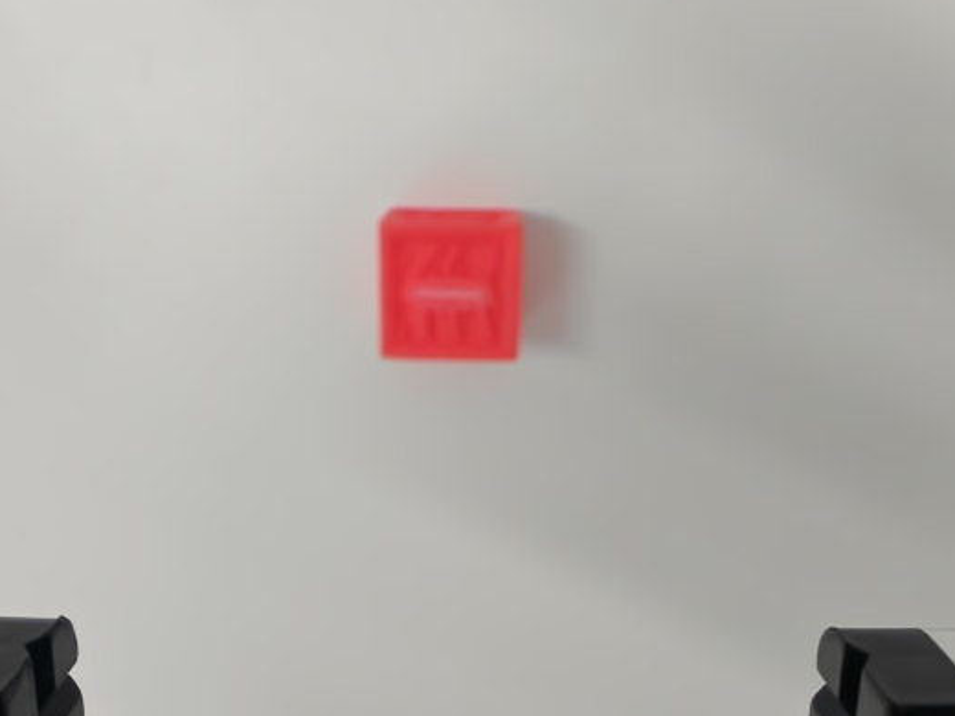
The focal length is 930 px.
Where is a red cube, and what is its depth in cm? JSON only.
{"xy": [449, 261], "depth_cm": 35.1}
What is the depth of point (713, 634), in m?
0.448
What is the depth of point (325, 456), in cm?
42.3
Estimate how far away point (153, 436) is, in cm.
42.0
